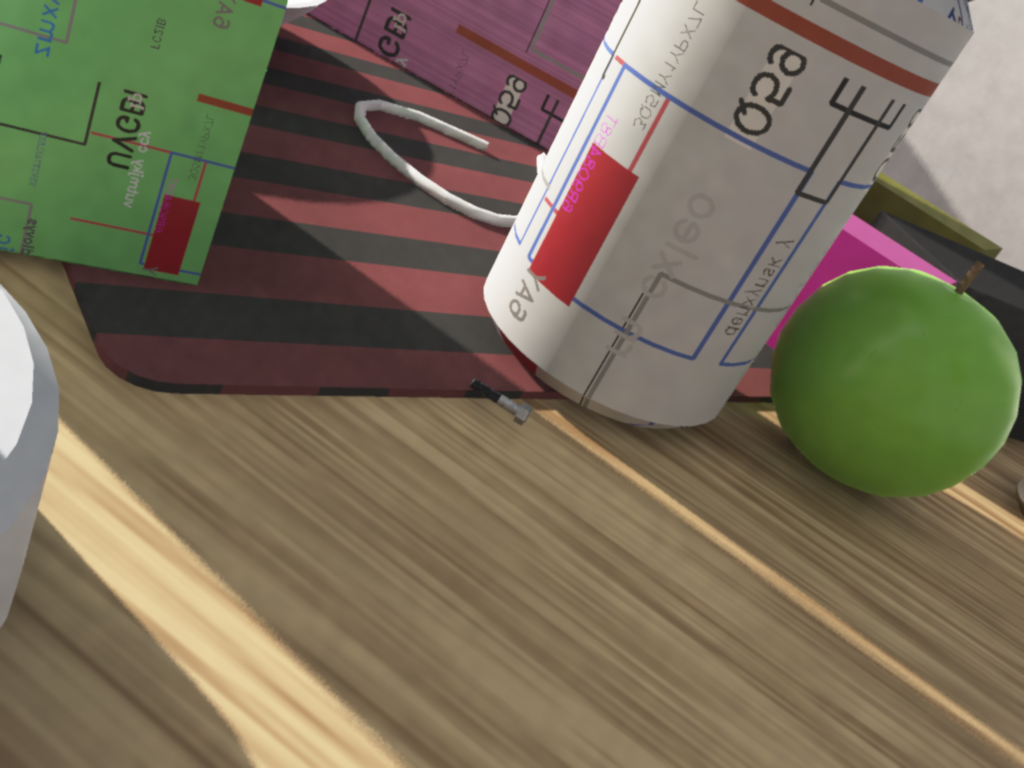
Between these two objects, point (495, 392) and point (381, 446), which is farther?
point (495, 392)

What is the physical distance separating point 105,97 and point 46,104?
0.01 m

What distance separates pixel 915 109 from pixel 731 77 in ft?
0.16

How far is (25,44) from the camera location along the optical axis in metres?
0.19

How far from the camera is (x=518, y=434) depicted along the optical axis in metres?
0.24

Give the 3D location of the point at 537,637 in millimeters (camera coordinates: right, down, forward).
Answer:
(5, 49, 188)

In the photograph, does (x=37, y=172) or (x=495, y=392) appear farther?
(x=495, y=392)

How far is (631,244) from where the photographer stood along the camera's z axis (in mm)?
240

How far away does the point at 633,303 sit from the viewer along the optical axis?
0.24m

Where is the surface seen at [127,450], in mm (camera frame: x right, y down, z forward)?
(-71, 12, 181)

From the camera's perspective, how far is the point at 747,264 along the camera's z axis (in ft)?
0.79

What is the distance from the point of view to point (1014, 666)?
259 millimetres

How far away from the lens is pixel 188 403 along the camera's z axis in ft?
0.66

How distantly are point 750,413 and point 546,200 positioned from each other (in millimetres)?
109

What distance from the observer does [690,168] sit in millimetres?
228

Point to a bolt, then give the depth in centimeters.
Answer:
(503, 402), 24.4 centimeters

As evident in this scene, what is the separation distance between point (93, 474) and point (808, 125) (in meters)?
0.17

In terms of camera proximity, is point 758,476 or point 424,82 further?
point 424,82
